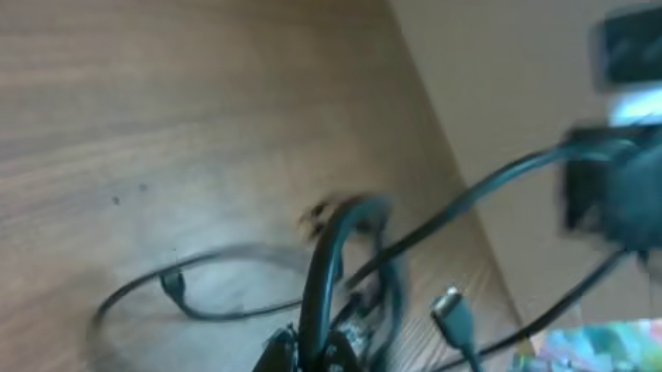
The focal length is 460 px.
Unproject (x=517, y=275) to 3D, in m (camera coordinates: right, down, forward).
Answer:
(0.364, 0.175, 0.903)

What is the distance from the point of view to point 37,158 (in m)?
0.32

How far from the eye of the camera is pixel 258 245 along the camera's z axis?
45.8cm

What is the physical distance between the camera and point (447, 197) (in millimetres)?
824

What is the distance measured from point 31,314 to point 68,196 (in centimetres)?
8.7

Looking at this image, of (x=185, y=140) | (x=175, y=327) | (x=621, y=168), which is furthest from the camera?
(x=185, y=140)

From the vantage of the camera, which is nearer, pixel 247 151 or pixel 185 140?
pixel 185 140

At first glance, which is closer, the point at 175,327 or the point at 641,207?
the point at 641,207

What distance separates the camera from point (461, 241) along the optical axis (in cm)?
81.7

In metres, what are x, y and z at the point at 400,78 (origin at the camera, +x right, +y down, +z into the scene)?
(0.124, -0.193, 0.825)

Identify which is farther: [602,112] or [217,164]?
[602,112]

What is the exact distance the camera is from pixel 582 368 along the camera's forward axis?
2250 millimetres

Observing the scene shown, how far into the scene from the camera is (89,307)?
1.048 feet

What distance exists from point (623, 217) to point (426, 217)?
541 millimetres

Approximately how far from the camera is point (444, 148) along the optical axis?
2.890 ft

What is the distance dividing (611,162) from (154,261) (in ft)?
1.06

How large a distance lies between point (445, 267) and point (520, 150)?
26.7cm

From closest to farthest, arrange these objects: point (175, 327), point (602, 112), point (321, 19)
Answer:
point (175, 327) → point (321, 19) → point (602, 112)

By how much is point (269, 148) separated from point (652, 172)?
0.37 meters

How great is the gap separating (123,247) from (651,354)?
2448 mm

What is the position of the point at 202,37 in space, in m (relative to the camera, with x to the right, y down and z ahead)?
(-0.138, -0.159, 0.484)

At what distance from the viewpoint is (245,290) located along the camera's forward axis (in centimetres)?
43.0

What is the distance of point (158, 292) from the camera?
1.191ft
